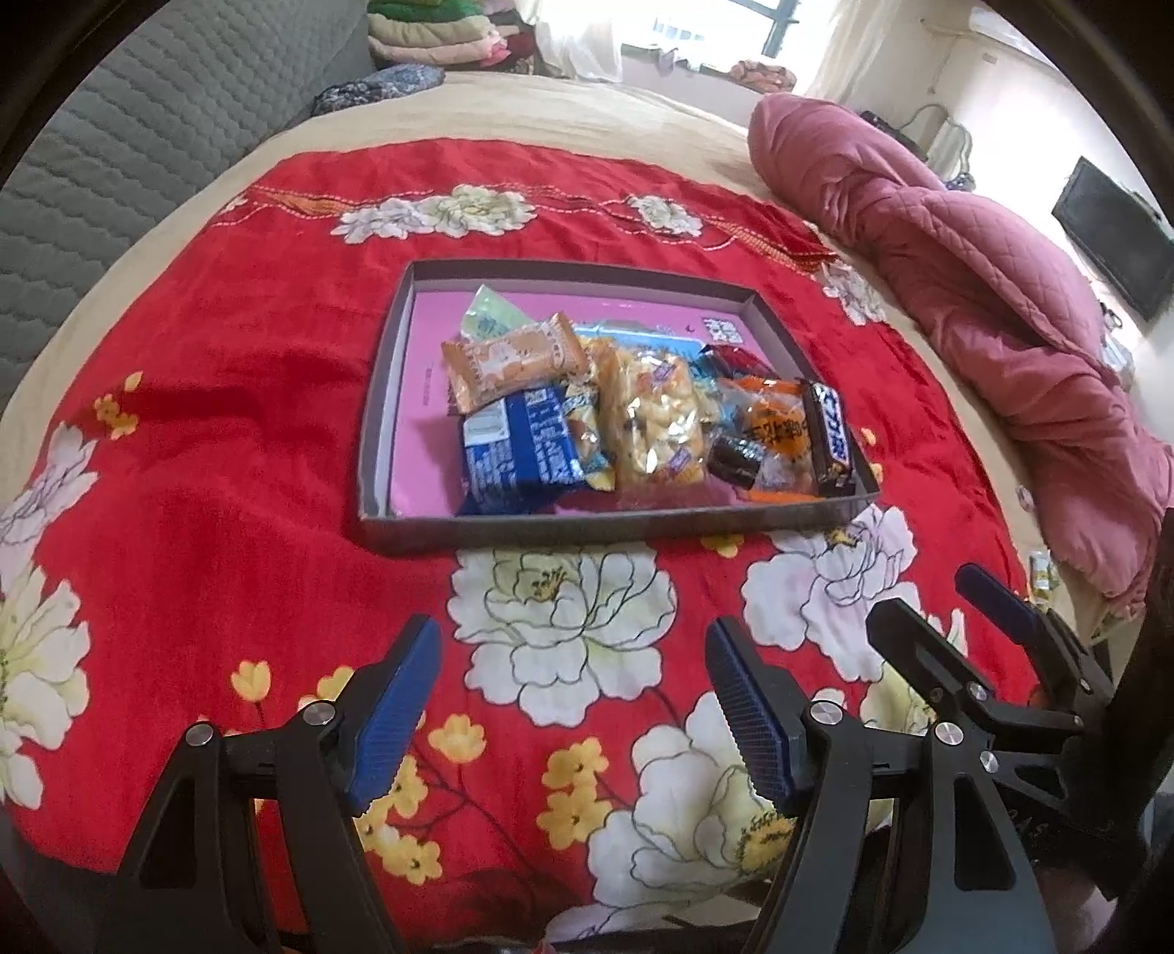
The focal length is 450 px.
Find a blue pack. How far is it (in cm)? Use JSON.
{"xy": [519, 448], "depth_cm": 20.8}
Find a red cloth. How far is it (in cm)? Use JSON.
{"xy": [210, 551], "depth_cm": 16.2}
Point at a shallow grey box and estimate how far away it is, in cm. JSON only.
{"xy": [385, 531], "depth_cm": 18.2}
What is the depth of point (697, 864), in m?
0.143
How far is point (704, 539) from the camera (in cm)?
23.8
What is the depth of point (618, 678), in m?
0.193
